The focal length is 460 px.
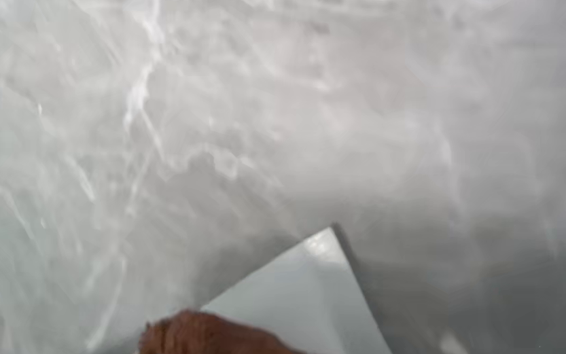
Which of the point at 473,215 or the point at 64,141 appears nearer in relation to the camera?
the point at 473,215

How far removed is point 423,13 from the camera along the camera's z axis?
10.6 cm

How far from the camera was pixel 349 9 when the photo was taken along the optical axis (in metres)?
0.110

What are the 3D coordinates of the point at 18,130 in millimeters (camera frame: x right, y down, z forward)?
(-82, -13, 132)

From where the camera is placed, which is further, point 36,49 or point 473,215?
point 36,49

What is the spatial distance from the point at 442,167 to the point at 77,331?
0.101 meters

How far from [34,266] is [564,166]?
133 mm

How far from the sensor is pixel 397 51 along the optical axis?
0.107m

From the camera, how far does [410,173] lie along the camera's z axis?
0.340 ft

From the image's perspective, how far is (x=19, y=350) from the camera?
0.125 metres

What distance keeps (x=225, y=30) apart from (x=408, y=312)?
7.7 centimetres

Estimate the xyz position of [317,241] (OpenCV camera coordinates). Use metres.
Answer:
(0.007, 0.014, 0.107)

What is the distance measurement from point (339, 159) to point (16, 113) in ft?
0.329

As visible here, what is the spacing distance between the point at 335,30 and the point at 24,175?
0.321ft

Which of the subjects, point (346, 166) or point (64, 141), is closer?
point (346, 166)

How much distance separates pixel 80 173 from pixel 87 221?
0.013 m

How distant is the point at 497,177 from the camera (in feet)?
0.327

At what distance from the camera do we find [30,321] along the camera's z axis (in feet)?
0.409

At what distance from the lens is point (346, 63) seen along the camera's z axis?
0.358ft

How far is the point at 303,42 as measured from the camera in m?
0.112

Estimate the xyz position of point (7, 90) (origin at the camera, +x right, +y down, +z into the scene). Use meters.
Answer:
(-0.088, -0.026, 0.135)
